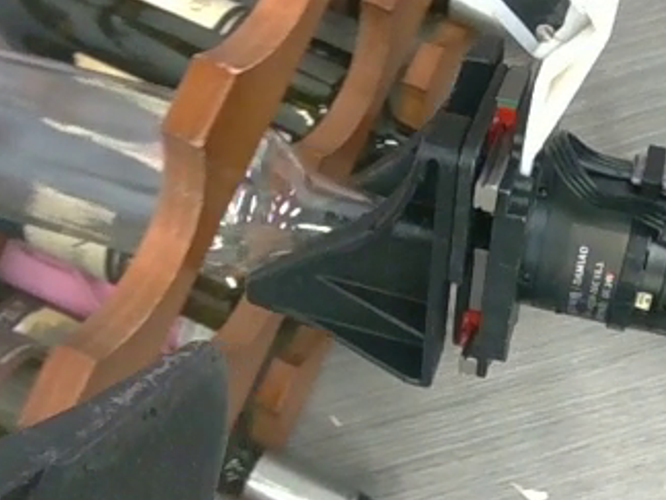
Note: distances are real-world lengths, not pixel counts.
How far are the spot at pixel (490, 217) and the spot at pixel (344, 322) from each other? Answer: Roughly 0.083 meters.
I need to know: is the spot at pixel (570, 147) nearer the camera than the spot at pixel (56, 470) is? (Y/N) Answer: N.
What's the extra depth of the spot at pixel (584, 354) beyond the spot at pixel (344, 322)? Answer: Roughly 0.163 meters.
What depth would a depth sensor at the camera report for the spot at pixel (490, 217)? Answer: Roughly 0.269 meters.
